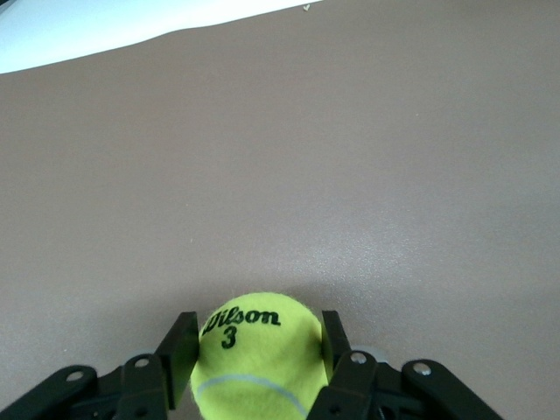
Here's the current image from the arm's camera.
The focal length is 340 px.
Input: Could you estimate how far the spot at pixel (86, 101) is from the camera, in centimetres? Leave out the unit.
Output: 25
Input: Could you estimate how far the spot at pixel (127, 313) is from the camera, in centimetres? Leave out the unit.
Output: 21
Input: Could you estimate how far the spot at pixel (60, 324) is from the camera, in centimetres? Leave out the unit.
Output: 21
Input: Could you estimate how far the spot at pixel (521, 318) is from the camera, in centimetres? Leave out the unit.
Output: 19
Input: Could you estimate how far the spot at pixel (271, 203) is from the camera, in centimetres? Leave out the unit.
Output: 22
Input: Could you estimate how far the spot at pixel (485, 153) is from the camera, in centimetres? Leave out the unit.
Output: 22
